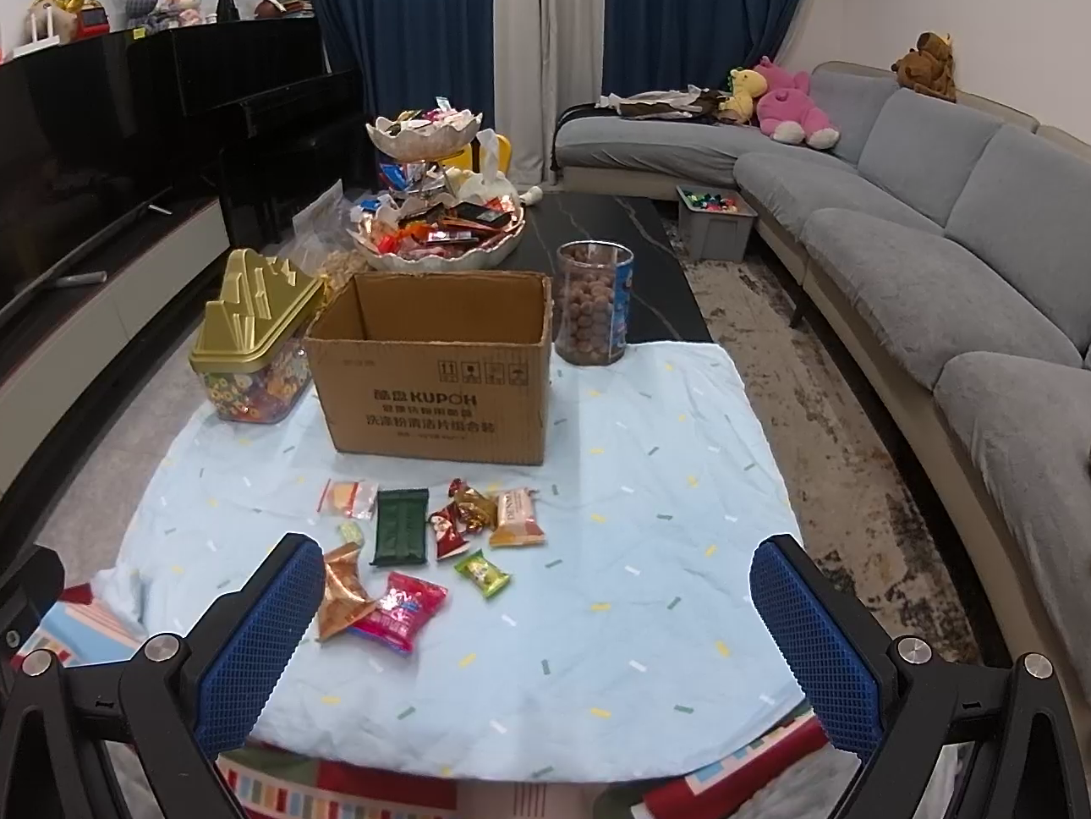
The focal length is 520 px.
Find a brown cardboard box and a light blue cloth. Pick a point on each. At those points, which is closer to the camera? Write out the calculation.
Brown cardboard box: at (434, 366), depth ≈ 46.5 cm
Light blue cloth: at (622, 660), depth ≈ 36.5 cm
Comparison: 36.5 < 46.5
Closer: light blue cloth
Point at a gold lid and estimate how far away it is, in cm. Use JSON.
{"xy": [265, 301], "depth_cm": 57.1}
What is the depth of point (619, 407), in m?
0.61
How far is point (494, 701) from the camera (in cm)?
33.8
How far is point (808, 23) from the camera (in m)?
2.16
